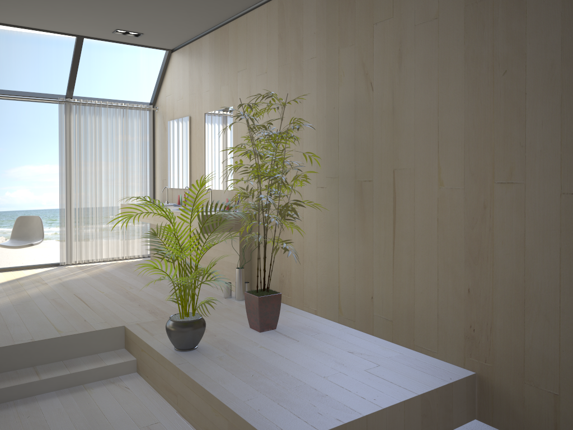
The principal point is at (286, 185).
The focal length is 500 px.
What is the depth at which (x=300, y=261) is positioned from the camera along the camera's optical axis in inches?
164

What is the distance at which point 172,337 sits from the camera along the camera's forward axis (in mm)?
3127

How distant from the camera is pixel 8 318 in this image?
3.92m

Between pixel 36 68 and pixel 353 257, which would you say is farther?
pixel 36 68

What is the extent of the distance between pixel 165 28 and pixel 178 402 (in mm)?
4004

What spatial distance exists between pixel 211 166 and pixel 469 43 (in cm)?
332

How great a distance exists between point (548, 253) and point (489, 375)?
2.60 feet

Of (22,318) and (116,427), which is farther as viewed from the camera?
(22,318)

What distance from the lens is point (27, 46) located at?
1505 cm

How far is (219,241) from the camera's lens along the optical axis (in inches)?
119

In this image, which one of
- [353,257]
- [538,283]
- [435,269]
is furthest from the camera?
[353,257]

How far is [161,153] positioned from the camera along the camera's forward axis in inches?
264

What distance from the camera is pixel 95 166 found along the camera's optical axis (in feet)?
20.8

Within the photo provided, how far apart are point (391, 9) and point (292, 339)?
2.33m

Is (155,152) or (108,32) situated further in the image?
(155,152)

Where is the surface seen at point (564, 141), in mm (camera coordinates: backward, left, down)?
(-2415, -1355, -211)

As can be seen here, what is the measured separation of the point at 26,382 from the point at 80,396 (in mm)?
349

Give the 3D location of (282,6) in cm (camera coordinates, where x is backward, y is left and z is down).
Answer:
(-435, 3, -157)

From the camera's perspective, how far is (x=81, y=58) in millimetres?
15693

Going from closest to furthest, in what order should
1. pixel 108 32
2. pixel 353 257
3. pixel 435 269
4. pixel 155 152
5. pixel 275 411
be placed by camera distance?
pixel 275 411, pixel 435 269, pixel 353 257, pixel 108 32, pixel 155 152

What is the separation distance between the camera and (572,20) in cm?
238

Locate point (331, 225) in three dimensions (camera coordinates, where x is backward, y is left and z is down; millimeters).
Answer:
(-3845, -350, 311)

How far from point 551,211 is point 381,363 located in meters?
1.30
